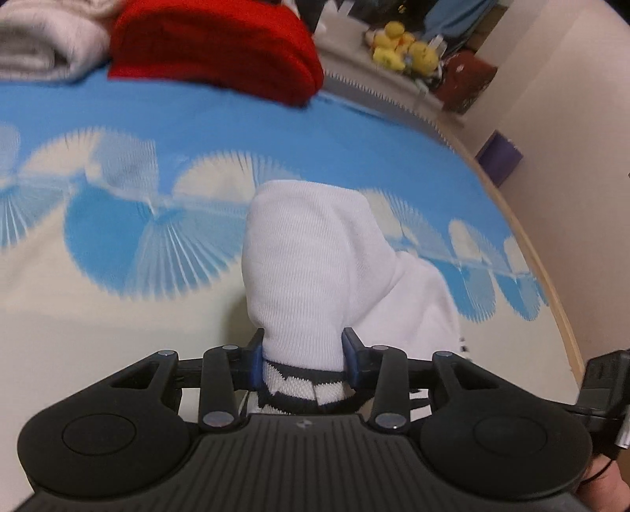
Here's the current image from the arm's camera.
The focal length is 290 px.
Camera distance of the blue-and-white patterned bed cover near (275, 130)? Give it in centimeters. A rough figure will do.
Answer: 58
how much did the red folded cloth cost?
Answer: Can't tell the price of the red cloth from a photo.
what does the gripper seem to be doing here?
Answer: picking up or folding clothing
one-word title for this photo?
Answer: Laundry
